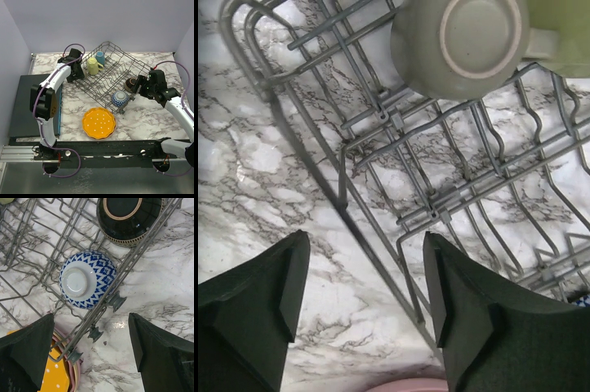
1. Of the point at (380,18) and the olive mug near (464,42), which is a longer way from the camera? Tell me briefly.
Looks like the point at (380,18).
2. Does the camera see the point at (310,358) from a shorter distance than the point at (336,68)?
no
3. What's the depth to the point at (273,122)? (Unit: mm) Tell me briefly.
About 211 mm.
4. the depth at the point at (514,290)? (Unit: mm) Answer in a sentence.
That's 81 mm.
